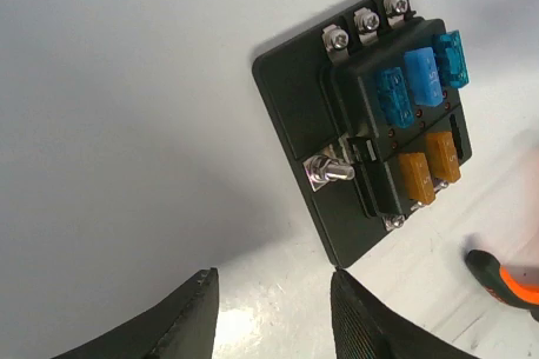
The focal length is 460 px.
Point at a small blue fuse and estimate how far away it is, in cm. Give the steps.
Location: (388, 81)
Edge pixels: (385, 69), (401, 127)
Apparent size = √((401 - 385)² + (127 - 69)²) = 60 px
True size ≈ 1.9 cm
Depth = focal length × true size / apparent size = 460 × 1.9 / 60 = 14.6 cm
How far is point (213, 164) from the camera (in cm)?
14.7
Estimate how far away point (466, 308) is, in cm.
24.0
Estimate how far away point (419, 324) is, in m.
0.221
